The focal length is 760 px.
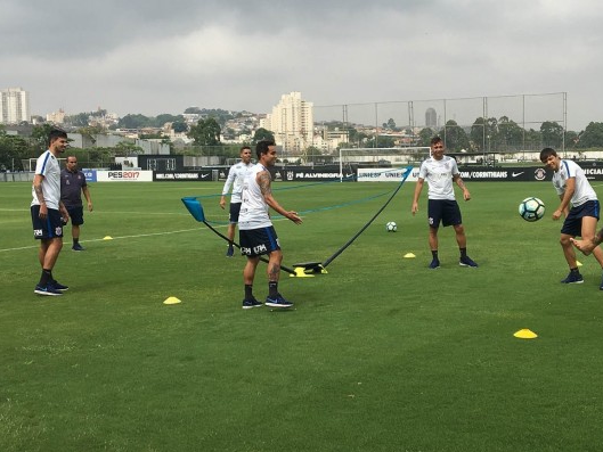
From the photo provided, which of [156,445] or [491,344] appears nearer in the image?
[156,445]

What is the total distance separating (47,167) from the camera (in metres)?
10.4

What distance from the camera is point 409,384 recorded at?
591cm

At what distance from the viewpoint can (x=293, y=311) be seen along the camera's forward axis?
8922mm

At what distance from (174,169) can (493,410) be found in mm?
65373

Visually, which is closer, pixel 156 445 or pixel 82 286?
pixel 156 445

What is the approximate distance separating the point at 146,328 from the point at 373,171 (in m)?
45.8

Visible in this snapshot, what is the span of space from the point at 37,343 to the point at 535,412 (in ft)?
16.3

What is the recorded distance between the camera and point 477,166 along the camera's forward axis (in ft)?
173

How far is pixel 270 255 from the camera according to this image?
30.0ft

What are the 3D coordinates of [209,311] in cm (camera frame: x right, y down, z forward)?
(-108, 101, 921)

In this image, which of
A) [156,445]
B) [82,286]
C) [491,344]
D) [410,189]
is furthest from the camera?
[410,189]

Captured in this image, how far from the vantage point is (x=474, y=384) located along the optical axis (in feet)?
19.1

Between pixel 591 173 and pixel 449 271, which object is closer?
pixel 449 271

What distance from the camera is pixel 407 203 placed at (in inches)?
1168

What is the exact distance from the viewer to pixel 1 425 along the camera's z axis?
5.35 metres

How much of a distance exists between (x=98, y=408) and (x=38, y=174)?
523 centimetres

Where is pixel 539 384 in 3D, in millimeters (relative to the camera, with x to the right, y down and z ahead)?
(1826, 1215, 5729)

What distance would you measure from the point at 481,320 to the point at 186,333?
312 cm

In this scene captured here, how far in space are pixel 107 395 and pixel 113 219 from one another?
1924 cm

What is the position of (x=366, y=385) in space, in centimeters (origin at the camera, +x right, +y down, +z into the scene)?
(51, 123, 591)

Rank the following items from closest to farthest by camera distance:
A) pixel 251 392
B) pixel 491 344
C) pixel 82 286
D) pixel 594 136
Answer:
pixel 251 392, pixel 491 344, pixel 82 286, pixel 594 136

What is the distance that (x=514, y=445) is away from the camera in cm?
456
